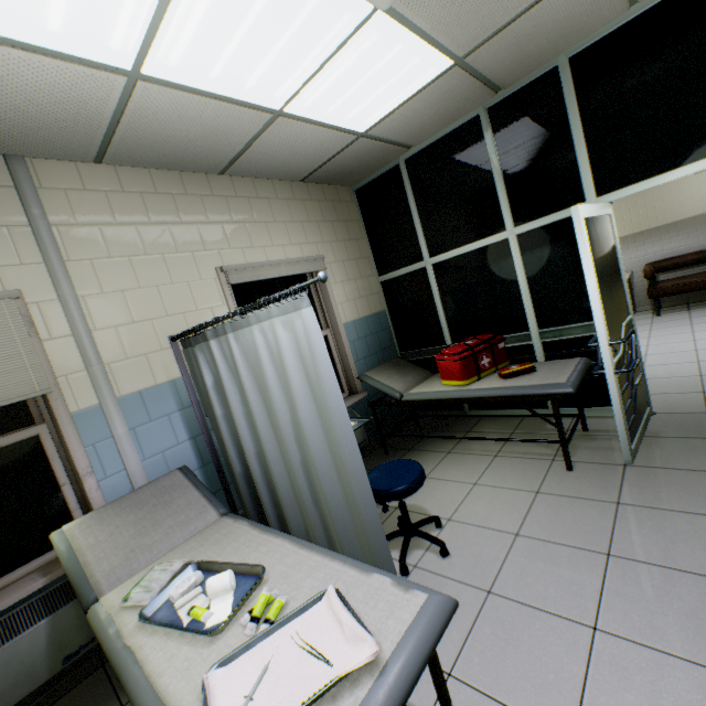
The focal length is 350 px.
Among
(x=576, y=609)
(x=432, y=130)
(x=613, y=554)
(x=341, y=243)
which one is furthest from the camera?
(x=341, y=243)

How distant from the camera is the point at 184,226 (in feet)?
10.0

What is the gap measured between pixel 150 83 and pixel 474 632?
3.46m

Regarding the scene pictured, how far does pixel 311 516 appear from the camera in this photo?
2.05 meters

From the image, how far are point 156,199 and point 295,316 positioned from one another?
2127 millimetres

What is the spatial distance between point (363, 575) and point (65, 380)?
228cm

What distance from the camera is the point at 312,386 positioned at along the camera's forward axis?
1.75 meters

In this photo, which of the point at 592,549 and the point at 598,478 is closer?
the point at 592,549

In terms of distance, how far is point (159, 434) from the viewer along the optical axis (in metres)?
2.70

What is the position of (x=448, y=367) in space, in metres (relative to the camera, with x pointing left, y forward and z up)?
(-0.92, 3.42, -0.14)

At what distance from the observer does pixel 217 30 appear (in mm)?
1815

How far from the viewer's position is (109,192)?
2672 millimetres

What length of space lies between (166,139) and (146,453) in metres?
2.31

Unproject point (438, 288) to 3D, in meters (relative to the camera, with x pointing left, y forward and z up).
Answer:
(-1.05, 4.34, 0.79)

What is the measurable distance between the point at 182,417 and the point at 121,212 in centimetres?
165

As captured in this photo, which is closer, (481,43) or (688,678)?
(688,678)

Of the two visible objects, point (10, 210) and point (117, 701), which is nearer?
point (117, 701)

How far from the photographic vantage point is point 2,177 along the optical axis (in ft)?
7.38

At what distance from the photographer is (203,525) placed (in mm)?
2174

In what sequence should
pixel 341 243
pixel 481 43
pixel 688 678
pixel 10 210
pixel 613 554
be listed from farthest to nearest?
pixel 341 243 > pixel 481 43 > pixel 10 210 > pixel 613 554 > pixel 688 678

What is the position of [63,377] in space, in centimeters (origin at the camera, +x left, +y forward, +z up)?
(192, 234, -16)

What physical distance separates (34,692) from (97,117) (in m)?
3.35

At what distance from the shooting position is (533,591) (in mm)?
1906
